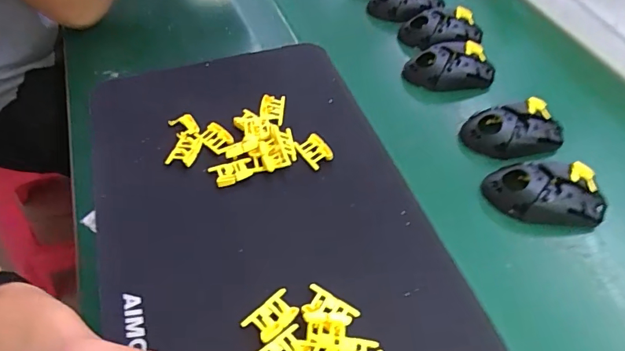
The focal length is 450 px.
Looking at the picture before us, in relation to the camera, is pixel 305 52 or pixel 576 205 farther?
pixel 305 52

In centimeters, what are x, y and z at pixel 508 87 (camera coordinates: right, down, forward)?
(33.6, -15.2, 78.2)

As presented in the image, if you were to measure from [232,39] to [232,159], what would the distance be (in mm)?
253

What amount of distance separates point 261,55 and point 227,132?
15.6cm

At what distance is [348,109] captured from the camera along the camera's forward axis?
1.729 ft

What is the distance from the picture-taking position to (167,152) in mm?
477

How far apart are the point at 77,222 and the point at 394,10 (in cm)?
52.8

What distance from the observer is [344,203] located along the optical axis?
17.68 inches

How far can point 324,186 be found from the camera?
0.46m

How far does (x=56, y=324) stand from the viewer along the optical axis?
25.3 cm

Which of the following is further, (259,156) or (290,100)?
(290,100)

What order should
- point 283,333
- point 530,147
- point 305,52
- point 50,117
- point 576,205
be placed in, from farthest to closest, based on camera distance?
point 50,117
point 305,52
point 530,147
point 576,205
point 283,333

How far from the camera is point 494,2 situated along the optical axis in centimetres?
87.8

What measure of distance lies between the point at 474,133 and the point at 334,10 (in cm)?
40.2

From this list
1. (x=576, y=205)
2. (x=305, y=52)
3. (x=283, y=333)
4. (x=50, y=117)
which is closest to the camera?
(x=283, y=333)

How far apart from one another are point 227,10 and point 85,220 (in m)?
0.41

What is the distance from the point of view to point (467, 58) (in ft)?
1.91

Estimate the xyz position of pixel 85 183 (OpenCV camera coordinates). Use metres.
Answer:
(-0.228, 0.007, 0.442)

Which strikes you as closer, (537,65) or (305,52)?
(305,52)

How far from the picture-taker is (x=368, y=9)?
68.4cm

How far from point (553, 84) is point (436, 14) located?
212 mm

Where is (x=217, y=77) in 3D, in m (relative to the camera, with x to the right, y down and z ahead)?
(-0.119, -0.123, 0.552)

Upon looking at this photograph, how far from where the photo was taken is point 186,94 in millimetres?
532
